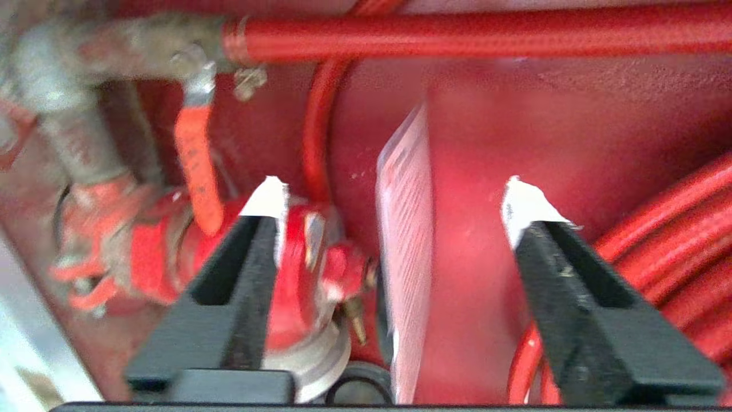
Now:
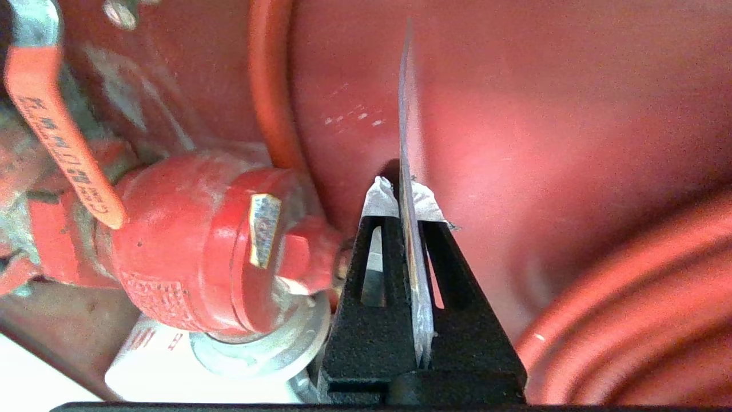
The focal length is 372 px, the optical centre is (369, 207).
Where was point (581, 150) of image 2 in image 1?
[548, 189]
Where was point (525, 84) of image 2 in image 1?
[500, 142]
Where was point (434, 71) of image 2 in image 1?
[435, 135]
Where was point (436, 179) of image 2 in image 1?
[440, 219]
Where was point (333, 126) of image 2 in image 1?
[357, 179]
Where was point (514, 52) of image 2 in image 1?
[489, 120]
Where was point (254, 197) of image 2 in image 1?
[308, 214]
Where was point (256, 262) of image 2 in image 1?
[308, 263]
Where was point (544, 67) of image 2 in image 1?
[511, 129]
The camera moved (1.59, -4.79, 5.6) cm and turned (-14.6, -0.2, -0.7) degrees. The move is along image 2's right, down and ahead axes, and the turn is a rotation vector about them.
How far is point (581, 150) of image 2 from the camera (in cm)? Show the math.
Match in image 1: (548, 189)
Lens distortion: small
Without the rotation = (548, 189) rotated by (14.6, 0.2, 0.7) degrees = (559, 93)
Disparity in y = 93 - 150 = -57 px
Pixels from centre = 93 - 207 = -114 px
Depth = (focal length · move down - pixels from centre · move ahead) / disparity = (372 · (-4.79) - (-114) · 5.6) / (-57) = (-1781.88 - (-638.4)) / (-57) = -1143.48 / (-57) = 20.1 cm
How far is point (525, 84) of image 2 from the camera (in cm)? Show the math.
Match in image 1: (500, 142)
Lens distortion: small
Without the rotation = (500, 142) rotated by (14.6, 0.2, 0.7) degrees = (514, 39)
Disparity in y = 39 - 84 = -45 px
Pixels from centre = 39 - 207 = -168 px
Depth = (focal length · move down - pixels from centre · move ahead) / disparity = (372 · (-4.79) - (-168) · 5.6) / (-45) = (-1781.88 - (-940.8)) / (-45) = -841.08 / (-45) = 18.7 cm
